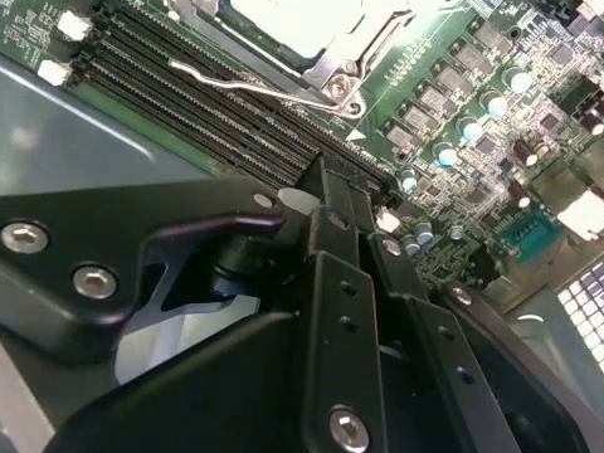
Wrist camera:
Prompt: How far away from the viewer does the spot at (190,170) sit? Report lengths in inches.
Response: 8.8 inches

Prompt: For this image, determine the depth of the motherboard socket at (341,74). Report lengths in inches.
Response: 7.8 inches

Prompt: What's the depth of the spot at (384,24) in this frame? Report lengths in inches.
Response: 7.4 inches

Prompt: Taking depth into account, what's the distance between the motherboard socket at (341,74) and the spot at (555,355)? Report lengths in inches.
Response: 5.8 inches

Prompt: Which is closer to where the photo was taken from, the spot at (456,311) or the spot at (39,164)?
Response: the spot at (456,311)

